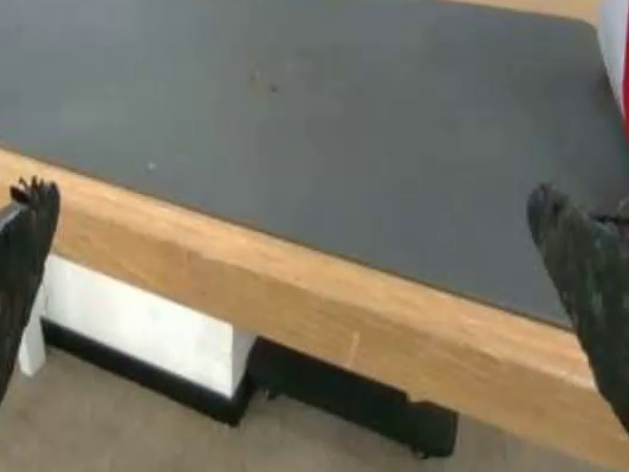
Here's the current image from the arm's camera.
Relative to the camera, the mat at (155,50) sits at a depth of 0.41 meters.
Relative to the camera, pixel (233,396) sits at a depth of 1.22 meters.
Relative to the camera, pixel (129,237) sits at a depth of 0.26 meters.
Relative to the camera, pixel (268,368) sits at a depth of 1.28 meters.
